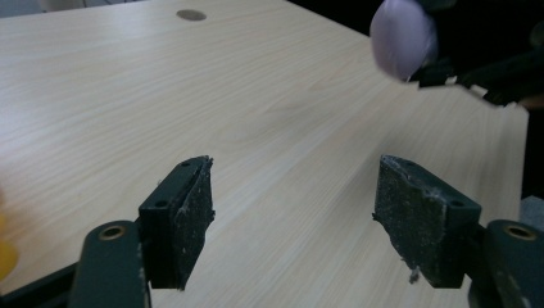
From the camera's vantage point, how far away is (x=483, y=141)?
0.357 metres

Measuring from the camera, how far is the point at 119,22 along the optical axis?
1.316 ft

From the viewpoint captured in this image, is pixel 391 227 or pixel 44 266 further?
pixel 44 266

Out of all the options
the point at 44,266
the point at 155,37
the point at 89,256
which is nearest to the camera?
the point at 89,256

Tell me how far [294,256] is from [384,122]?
223 millimetres

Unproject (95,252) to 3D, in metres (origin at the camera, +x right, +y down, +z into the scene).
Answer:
(-0.037, 0.021, 0.059)

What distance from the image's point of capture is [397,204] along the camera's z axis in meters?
0.086

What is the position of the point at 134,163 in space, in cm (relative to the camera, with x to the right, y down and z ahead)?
(-11.1, 0.8, 22.5)

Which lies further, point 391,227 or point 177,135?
point 177,135

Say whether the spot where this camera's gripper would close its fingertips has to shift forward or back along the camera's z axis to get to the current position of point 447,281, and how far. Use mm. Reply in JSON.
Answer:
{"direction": "back", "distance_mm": 42}

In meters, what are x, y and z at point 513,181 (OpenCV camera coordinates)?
(0.271, 0.032, 0.307)

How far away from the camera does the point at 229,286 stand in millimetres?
172

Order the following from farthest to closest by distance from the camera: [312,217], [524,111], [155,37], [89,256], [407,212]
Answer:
[524,111] > [155,37] > [312,217] > [407,212] > [89,256]

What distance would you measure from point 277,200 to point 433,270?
15.9 cm

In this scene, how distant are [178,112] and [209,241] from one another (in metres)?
0.145

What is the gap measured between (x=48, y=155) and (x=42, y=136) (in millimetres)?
24

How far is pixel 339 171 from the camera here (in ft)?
0.868

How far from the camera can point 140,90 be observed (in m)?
0.294

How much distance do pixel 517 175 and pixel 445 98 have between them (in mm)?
160

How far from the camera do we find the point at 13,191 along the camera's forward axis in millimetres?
188

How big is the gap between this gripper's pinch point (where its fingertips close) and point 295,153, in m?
0.158

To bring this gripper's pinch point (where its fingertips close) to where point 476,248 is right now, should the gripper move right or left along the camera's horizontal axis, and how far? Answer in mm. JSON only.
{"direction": "right", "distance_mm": 37}

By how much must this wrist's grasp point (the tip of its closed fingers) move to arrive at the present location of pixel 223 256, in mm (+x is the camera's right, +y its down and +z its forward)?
(-42, 62, 72)

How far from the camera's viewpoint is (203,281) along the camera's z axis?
0.561 ft

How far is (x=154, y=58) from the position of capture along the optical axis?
1.140 ft

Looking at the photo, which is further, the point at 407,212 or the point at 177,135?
the point at 177,135

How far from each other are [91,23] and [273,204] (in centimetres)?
37.1
